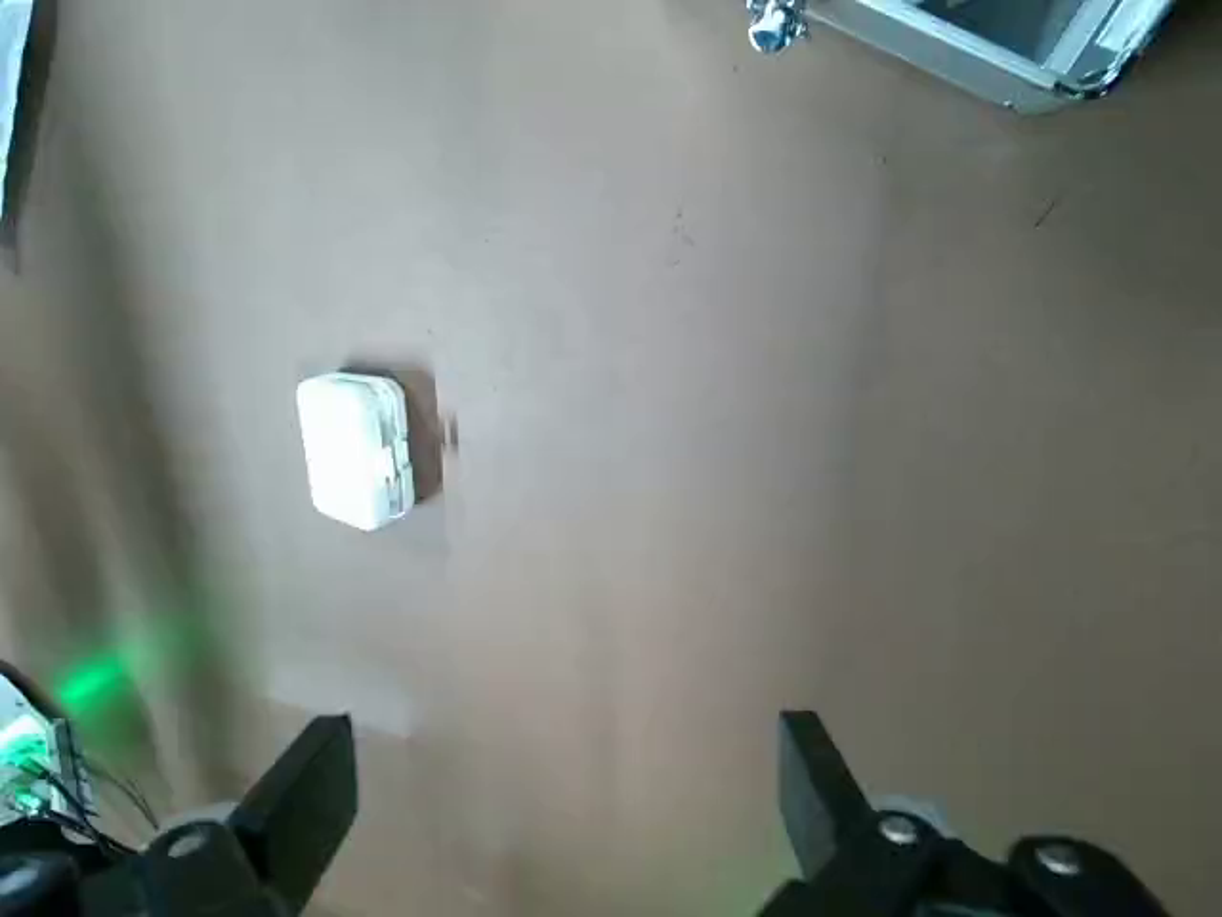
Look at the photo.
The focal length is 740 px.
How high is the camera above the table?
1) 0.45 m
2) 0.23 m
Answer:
1
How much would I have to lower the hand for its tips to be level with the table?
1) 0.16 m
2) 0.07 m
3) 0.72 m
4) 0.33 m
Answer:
4
